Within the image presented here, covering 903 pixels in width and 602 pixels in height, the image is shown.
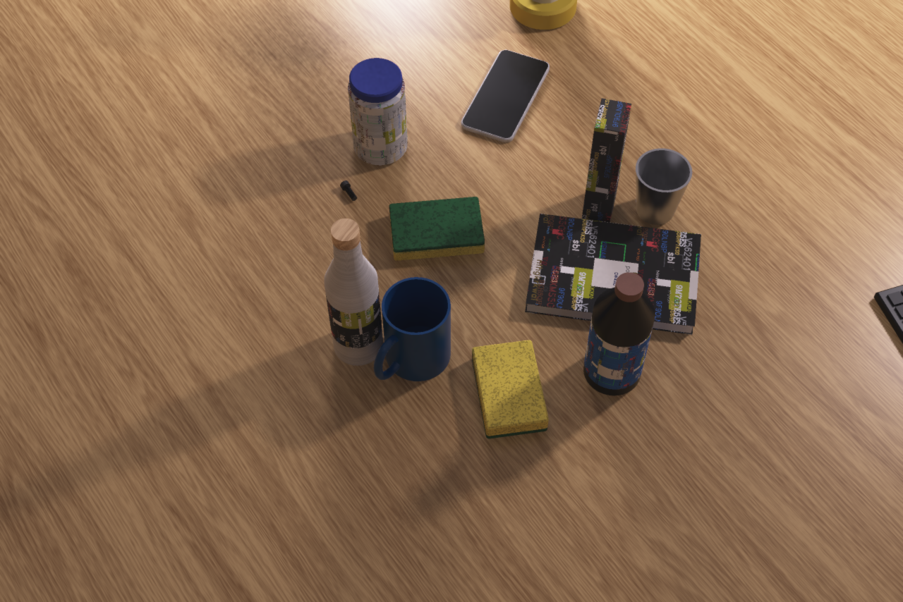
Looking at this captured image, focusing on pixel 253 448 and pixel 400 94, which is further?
pixel 400 94

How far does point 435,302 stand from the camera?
1497 mm

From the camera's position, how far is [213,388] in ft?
4.952

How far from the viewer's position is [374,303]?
143.9 cm

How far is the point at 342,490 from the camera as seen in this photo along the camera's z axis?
1.436m

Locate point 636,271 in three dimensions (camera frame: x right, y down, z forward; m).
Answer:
(0.228, -0.036, 1.578)

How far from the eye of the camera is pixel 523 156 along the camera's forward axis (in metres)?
1.704

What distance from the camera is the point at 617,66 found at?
1794 millimetres

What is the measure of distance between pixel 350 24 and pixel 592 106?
1.228ft

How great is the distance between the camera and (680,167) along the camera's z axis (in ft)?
5.283

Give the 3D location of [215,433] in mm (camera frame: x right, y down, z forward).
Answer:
(-272, 153, 1476)

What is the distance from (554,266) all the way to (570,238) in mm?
47

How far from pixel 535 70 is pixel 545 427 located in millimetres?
560

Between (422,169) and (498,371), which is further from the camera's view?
(422,169)

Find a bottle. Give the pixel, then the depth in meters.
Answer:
[619, 337], 1.397 meters

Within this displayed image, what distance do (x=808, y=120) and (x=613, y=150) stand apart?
0.371 meters

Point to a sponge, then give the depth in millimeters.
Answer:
(437, 228), 1608 millimeters

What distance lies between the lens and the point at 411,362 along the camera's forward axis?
1479 mm

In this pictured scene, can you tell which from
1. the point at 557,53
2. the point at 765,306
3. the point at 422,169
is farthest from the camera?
the point at 557,53
